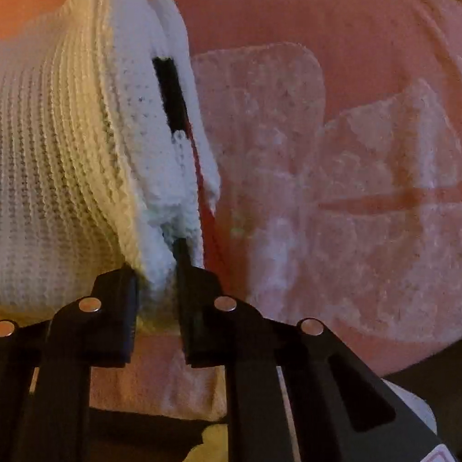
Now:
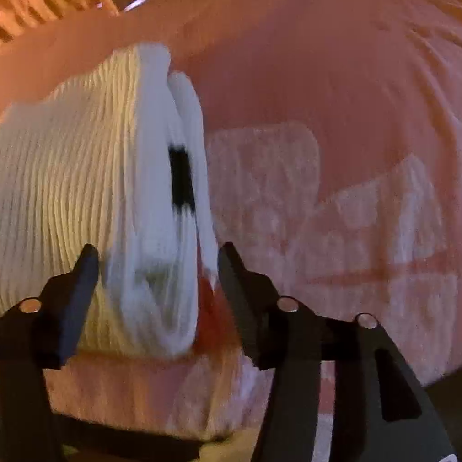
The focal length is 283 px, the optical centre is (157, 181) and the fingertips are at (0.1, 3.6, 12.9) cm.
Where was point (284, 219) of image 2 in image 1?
[290, 136]
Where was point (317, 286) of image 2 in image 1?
[338, 213]
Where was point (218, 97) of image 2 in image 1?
[205, 23]
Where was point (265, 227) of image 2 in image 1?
[268, 144]
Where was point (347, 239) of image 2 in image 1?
[365, 160]
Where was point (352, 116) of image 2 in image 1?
[353, 41]
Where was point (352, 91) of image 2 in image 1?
[350, 20]
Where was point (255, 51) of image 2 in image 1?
out of view
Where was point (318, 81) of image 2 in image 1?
[313, 9]
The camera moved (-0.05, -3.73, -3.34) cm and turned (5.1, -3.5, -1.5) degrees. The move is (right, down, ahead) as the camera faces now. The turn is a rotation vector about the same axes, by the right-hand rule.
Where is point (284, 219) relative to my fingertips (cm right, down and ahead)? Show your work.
Same point in image 1: (290, 136)
Lens distortion: too large to triangulate
Depth ≈ 18.1 cm
Right of the camera ≈ 8.8 cm
Down from the camera ≈ 2.7 cm
Offset = (right, down, depth) - fingertips = (8.8, 2.7, 18.1) - (0.1, 3.6, 12.9) = (8.7, -0.9, 5.2) cm
Is that point where the fingertips would close? no
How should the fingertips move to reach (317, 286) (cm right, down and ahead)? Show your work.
Same point in image 1: (338, 213)
Lens distortion: large, but it mostly cancels out here
Corrected for the turn = (338, 213) rotated by (-5.1, 3.5, 1.5) degrees = (365, 246)
Parallax in x = 365 - 317 = 48 px
Pixels from centre = 365 - 157 = 208 px
Depth = (focal length · move right - pixels from centre · move ahead) / parallax = (283 · (-0.05) - 208 · (-3.34)) / 48 = (-14.15 - (-694.72)) / 48 = 680.57 / 48 = 14.2 cm
Right of the camera ≈ 9.6 cm
Down from the camera ≈ 6.4 cm
Offset = (right, down, depth) - fingertips = (9.6, 6.4, 14.2) - (0.1, 3.6, 12.9) = (9.5, 2.8, 1.3) cm
Is that point where the fingertips would close? no
